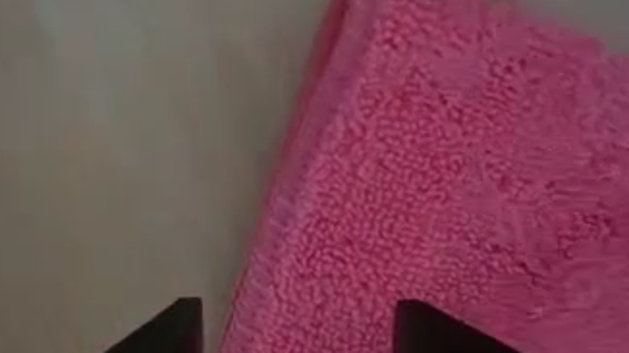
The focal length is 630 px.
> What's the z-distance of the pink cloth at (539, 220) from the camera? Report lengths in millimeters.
The depth is 133 mm.
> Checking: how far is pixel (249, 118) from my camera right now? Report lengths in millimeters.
Roughly 130 mm from the viewpoint.
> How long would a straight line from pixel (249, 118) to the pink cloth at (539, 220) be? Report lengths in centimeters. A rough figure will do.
About 6 cm apart.
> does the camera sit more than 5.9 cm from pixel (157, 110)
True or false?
True.
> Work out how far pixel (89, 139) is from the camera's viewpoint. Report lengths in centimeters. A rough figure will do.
Approximately 13 cm.
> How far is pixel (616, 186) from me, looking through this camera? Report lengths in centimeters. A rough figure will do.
About 13 cm from the camera.
